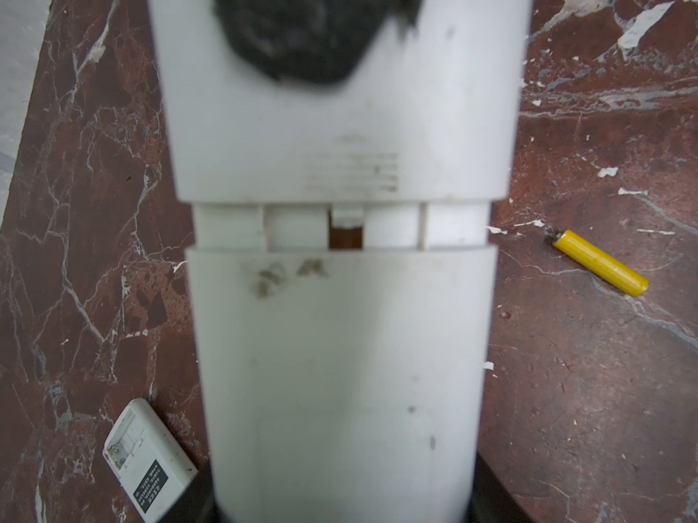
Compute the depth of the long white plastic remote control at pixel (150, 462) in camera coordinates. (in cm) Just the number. 22.6
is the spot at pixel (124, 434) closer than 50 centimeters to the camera Yes.
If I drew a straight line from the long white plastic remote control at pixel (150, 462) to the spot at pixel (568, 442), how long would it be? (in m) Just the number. 0.283
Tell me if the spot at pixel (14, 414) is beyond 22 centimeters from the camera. Yes.
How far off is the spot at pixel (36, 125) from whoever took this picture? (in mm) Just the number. 333
